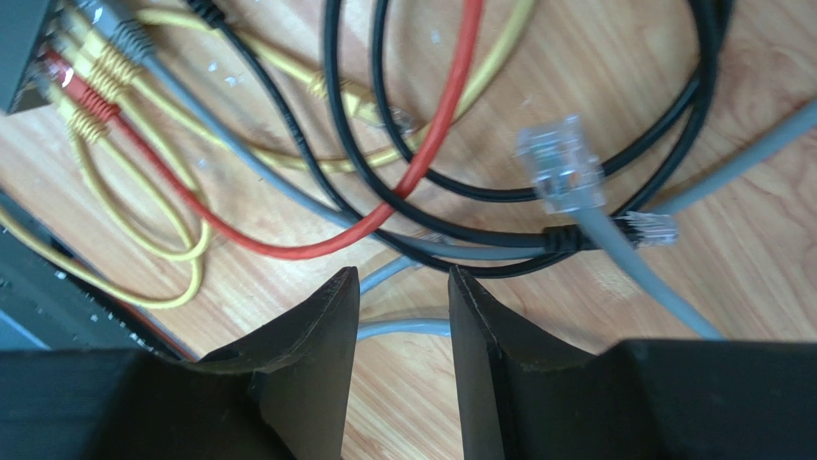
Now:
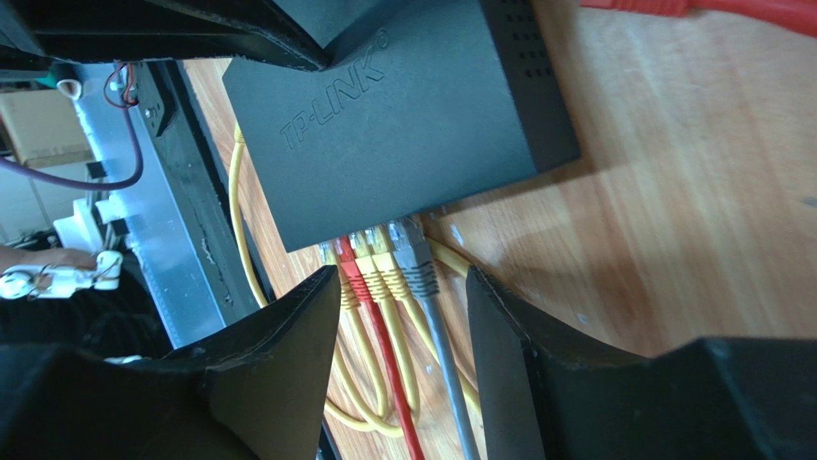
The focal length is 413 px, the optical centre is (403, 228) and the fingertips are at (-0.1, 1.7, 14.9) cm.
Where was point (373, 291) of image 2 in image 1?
[103, 92]
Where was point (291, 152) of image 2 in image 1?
out of view
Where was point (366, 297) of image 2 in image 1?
[107, 111]
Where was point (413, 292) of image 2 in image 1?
[132, 58]
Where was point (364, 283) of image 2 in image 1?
[94, 93]
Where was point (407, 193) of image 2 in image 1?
out of view
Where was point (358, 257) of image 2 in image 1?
[72, 63]
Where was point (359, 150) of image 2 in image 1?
out of view
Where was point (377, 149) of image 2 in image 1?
out of view
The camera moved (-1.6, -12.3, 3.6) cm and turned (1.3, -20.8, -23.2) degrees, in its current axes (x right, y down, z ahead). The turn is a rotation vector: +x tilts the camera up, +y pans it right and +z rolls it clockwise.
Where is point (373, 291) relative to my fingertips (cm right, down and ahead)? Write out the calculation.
Same point in image 1: (103, 92)
Lens distortion: small
Corrected for the turn = (103, 92) rotated by (-1.3, 20.8, 23.2) degrees = (349, 57)
Parallax in y = 57 - 291 = -234 px
Pixels from centre = 57 - 228 = -171 px
Depth = (focal length × move down - pixels from centre × move ahead) / parallax = (413 × (-12.3) - (-171) × 3.6) / (-234) = (-5079.9 - (-615.6)) / (-234) = -4464.3 / (-234) = 19.1 cm
Right of the camera = (x - centre x) × depth / focal length = (373 - 403) × 19.1 / 413 = -1.4 cm
Down from the camera = (y - centre y) × depth / focal length = (291 - 228) × 19.1 / 413 = 2.9 cm
From the fingertips = (right, down, depth) - fingertips = (-1.4, 2.9, 19.1) - (-0.1, 1.7, 14.9) = (-1.3, 1.2, 4.2) cm
If I closed now, would that point be between the fingertips? no
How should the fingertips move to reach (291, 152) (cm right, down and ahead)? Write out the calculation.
Same point in image 1: out of view, so can't triangulate
Estimated depth ≈ 18.5 cm
Right of the camera = (x - centre x) × depth / focal length = (291 - 403) × 18.5 / 413 = -5.0 cm
Down from the camera = (y - centre y) × depth / focal length = (152 - 228) × 18.5 / 413 = -3.4 cm
From the fingertips = (right, down, depth) - fingertips = (-5.0, -3.4, 18.5) - (-0.1, 1.7, 14.9) = (-4.9, -5.1, 3.6) cm
If I closed now, would that point be between the fingertips? no
